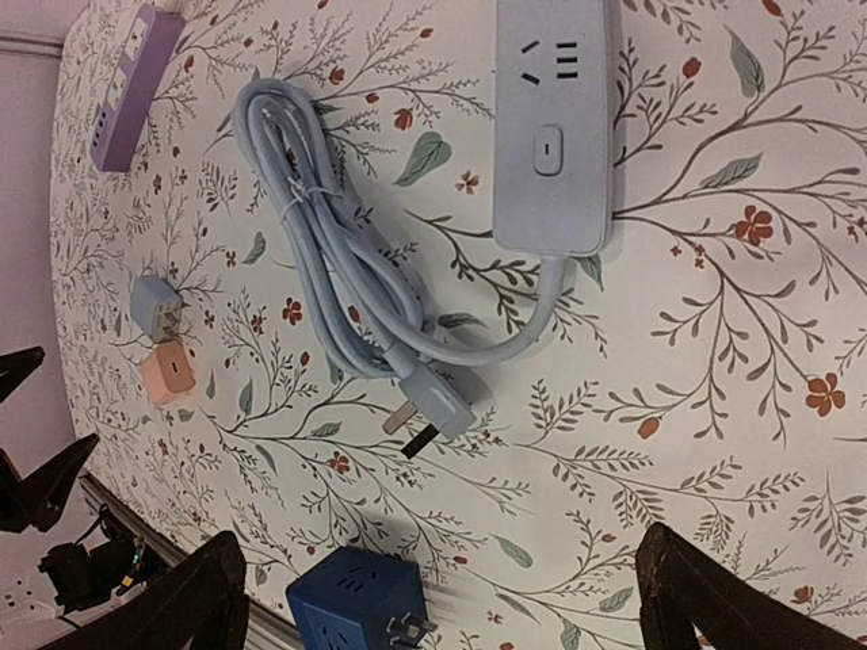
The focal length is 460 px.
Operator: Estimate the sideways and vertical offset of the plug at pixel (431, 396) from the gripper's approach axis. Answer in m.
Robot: The in-plane displacement from the gripper axis to the plug at pixel (431, 396) amounts to 0.002 metres left and 0.021 metres down.
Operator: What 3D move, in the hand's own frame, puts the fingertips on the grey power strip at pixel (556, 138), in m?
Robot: Using the gripper's own axes, the move from the fingertips to the grey power strip at pixel (556, 138) is 0.043 metres right, 0.083 metres up and 0.105 metres forward.
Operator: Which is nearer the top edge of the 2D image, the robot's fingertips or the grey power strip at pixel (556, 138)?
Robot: The grey power strip at pixel (556, 138) is nearer the top of the 2D image than the robot's fingertips.
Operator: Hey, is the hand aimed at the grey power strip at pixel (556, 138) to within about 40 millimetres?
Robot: no
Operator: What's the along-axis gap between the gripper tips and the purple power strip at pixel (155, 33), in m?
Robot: Around 0.295 metres forward.
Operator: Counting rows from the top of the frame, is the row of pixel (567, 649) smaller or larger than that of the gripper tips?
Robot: The row number is larger for pixel (567, 649).
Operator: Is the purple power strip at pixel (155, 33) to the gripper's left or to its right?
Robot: Looks like left.
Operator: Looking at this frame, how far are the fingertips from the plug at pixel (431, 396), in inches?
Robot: The fingertips are 3.9 inches from the plug at pixel (431, 396).
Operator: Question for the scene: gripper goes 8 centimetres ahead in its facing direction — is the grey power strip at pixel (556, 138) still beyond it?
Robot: yes
